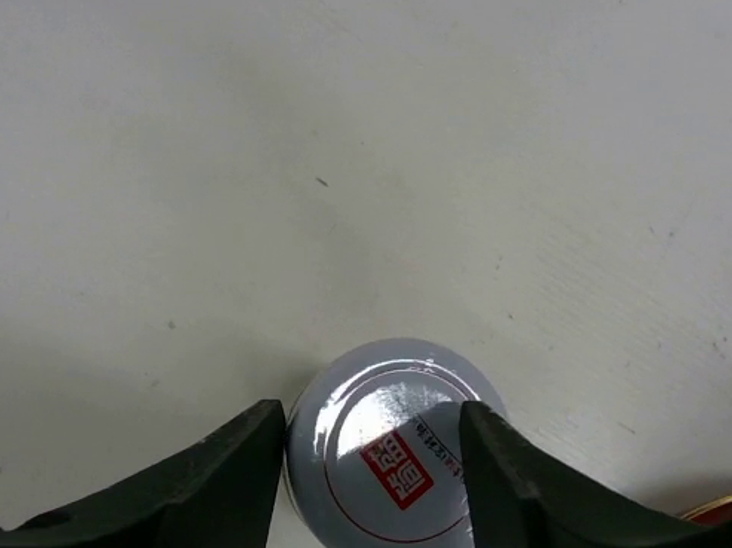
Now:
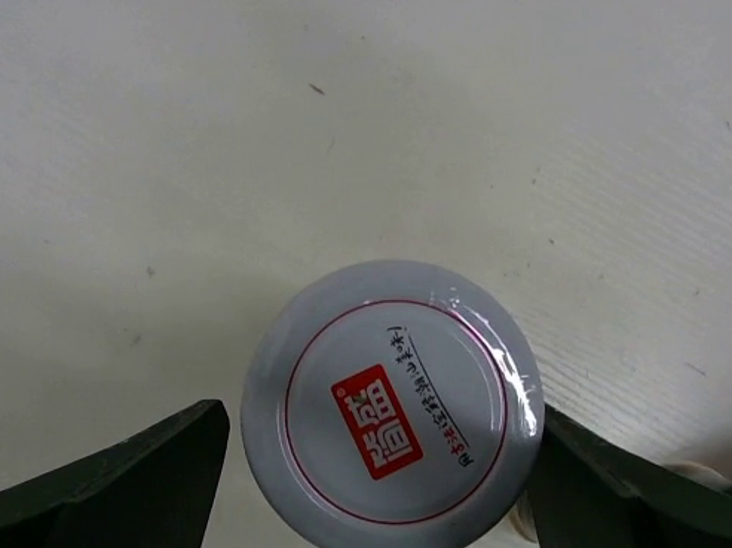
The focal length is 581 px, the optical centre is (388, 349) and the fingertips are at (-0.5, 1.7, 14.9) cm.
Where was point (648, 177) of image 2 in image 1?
[588, 268]
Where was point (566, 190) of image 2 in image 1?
[523, 276]
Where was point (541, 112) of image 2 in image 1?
[503, 210]
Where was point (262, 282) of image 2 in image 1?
[268, 345]
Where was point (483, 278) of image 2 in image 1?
[455, 345]
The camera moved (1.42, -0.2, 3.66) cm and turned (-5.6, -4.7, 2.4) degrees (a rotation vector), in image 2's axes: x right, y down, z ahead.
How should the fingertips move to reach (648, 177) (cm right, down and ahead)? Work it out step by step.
Same point in image 1: (588, 268)
Lens distortion: small
Without the rotation = (588, 268) rotated by (5.6, 4.7, -2.4) degrees = (643, 196)
Shift in y = 196 - 177 = 19 px
Pixels from centre = 196 - 349 = -153 px
Depth = (focal length × move down - pixels from centre × move ahead) / shift = (581 × (-0.2) - (-153) × 3.66) / 19 = (-116.2 - (-559.98)) / 19 = 443.78 / 19 = 23.4 cm
Right of the camera = (x - centre x) × depth / focal length = (648 - 388) × 23.4 / 581 = 10.5 cm
Down from the camera = (y - centre y) × depth / focal length = (177 - 349) × 23.4 / 581 = -6.9 cm
From the fingertips = (right, down, depth) - fingertips = (10.5, -6.9, 23.4) - (-0.5, 1.7, 14.9) = (11.0, -8.6, 8.5) cm
Is that point where the fingertips would close? no
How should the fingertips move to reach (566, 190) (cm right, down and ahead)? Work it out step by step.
Same point in image 1: (523, 276)
Lens distortion: small
Without the rotation = (523, 276) rotated by (5.6, 4.7, -2.4) degrees = (573, 208)
Shift in y = 208 - 190 = 18 px
Pixels from centre = 208 - 349 = -141 px
Depth = (focal length × move down - pixels from centre × move ahead) / shift = (581 × (-0.2) - (-141) × 3.66) / 18 = (-116.2 - (-516.06)) / 18 = 399.86 / 18 = 22.2 cm
Right of the camera = (x - centre x) × depth / focal length = (566 - 388) × 22.2 / 581 = 6.8 cm
Down from the camera = (y - centre y) × depth / focal length = (190 - 349) × 22.2 / 581 = -6.1 cm
From the fingertips = (right, down, depth) - fingertips = (6.8, -6.1, 22.2) - (-0.5, 1.7, 14.9) = (7.3, -7.8, 7.3) cm
Is that point where the fingertips would close? no
